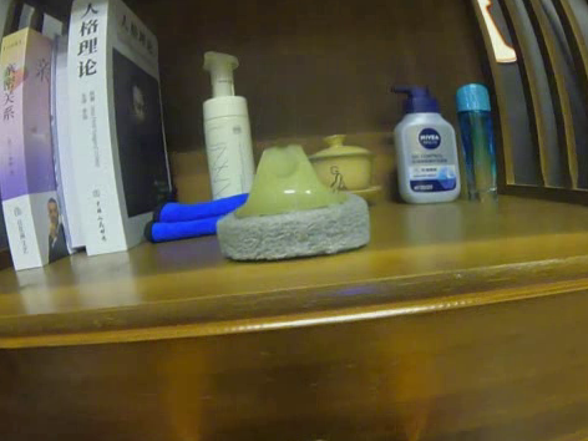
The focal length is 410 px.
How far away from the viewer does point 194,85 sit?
461 millimetres

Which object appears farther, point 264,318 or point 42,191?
point 42,191

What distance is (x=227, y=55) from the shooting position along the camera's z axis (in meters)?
0.371

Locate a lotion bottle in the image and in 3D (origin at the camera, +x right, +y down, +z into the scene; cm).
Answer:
(425,153), at (12.4, -7.8, 37.7)

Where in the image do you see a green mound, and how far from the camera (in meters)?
[293,203], 0.176 meters

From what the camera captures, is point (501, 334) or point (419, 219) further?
point (419, 219)

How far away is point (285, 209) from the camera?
17.5 centimetres

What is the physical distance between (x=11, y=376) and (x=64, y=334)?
0.113ft

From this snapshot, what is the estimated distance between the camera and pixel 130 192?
30.9 cm

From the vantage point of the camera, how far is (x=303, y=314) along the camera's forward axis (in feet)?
0.390

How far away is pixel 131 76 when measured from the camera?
336 millimetres

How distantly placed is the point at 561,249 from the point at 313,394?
0.115m

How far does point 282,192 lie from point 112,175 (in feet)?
0.537

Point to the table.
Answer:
(496, 248)

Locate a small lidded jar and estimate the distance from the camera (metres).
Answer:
(343, 165), 0.371 metres

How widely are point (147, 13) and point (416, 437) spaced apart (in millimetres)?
581

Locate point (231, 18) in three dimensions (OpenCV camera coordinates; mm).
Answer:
(-79, -302, 457)

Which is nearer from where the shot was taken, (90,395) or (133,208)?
(90,395)

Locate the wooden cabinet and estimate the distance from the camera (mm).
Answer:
[297, 384], 117 mm

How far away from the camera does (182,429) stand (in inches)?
4.68

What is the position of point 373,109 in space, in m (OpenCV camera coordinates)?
(0.091, -0.156, 0.468)

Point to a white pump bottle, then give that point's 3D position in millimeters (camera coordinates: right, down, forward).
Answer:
[227,128], at (-61, -99, 367)

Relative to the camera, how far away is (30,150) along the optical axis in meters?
0.269
